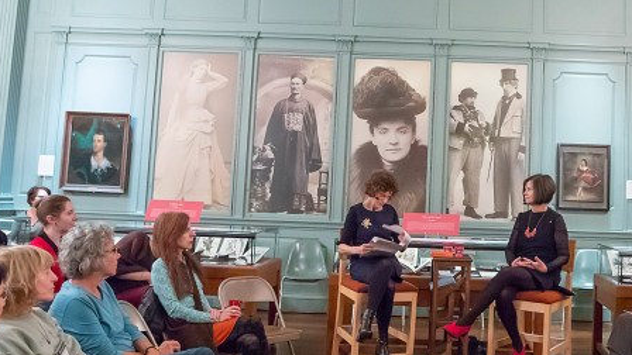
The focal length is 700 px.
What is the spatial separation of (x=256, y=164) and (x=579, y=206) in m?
3.76

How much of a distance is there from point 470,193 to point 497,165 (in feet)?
1.48

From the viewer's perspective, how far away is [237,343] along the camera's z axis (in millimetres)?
4432

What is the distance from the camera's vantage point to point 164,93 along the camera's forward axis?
869 cm

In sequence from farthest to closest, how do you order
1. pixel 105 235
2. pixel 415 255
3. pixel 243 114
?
1. pixel 243 114
2. pixel 415 255
3. pixel 105 235

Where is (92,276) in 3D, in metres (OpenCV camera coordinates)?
(-0.94, 0.43, 3.29)

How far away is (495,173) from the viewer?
306 inches

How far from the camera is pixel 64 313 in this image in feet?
10.6

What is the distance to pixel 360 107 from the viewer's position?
820 centimetres

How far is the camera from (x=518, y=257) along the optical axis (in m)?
4.86

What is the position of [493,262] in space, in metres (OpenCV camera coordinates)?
(2.01, 0.97, 7.70)

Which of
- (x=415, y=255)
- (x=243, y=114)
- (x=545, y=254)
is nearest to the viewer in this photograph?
(x=545, y=254)

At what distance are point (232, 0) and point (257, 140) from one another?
172 centimetres

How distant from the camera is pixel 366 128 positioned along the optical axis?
815cm

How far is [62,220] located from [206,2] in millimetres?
4767

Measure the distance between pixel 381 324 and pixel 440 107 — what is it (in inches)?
141

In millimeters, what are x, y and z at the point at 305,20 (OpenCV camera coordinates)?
(-86, -1866, 8437)

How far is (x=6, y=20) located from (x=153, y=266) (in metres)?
5.87

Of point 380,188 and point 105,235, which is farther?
point 380,188

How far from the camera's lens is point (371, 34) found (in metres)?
8.25

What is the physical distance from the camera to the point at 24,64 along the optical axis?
9061mm

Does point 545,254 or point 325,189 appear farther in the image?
point 325,189
